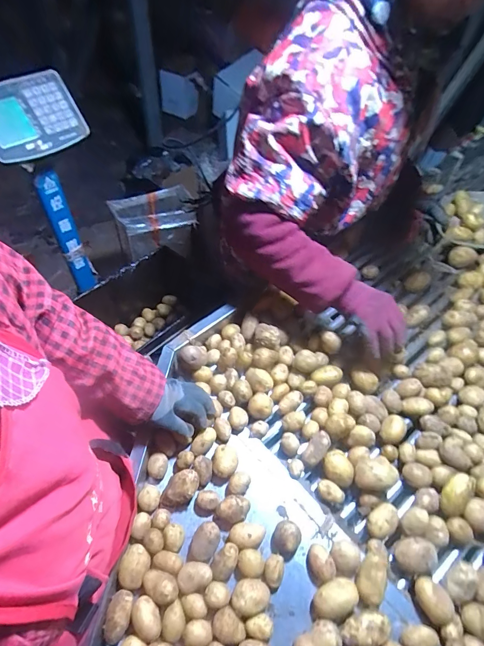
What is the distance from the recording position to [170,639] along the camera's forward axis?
42.5 centimetres

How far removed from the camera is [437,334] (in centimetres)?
79.1

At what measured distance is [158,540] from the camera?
48.8 cm

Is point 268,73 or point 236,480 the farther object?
point 268,73

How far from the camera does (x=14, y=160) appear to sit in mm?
820

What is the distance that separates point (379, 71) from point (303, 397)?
561 millimetres

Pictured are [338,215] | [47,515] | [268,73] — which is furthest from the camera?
[338,215]

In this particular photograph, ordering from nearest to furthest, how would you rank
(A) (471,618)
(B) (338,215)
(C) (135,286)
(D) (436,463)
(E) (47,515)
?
(E) (47,515) < (A) (471,618) < (D) (436,463) < (B) (338,215) < (C) (135,286)

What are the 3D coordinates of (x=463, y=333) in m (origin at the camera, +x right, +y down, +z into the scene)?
(0.482, 0.033, 0.791)

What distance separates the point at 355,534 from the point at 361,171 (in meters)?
0.66

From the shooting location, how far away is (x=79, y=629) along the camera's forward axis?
1.117 ft

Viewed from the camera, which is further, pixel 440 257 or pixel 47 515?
pixel 440 257

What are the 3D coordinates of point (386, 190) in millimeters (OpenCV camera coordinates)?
(296, -263, 785)

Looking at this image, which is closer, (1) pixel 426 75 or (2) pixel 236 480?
(2) pixel 236 480

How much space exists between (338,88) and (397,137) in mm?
153

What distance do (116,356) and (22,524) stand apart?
30.8 cm

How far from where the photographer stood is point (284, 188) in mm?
628

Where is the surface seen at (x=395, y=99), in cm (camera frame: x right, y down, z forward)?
(25.2, -36.0, 65.3)

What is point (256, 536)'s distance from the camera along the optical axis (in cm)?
50.3

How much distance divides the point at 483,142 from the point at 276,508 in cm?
140.7

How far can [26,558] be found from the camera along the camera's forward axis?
207 mm

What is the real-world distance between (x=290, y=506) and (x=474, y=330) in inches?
23.22

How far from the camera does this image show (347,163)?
25.71 inches
